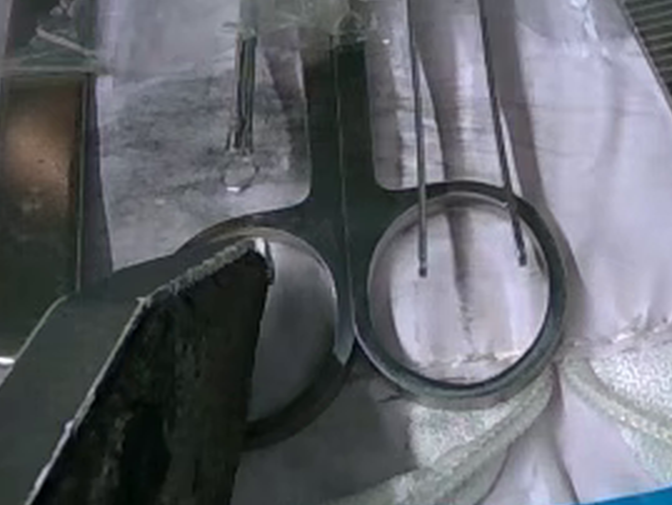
Q1. What distance separates the point at (663, 356) from the camera?
A1. 97 mm.

Q2. What distance separates the point at (223, 13) from the camera?
A2. 140 mm.

Q3. What distance separates the point at (246, 468) from the camera?
A3. 100 mm.

Q4. What distance separates the point at (648, 111) from the camera?
A4. 118 mm.

Q5. What distance separates the point at (405, 263) from the camera?
A5. 109 mm.

Q6. What distance separates the point at (218, 161) from the camera?
A6. 121 mm.

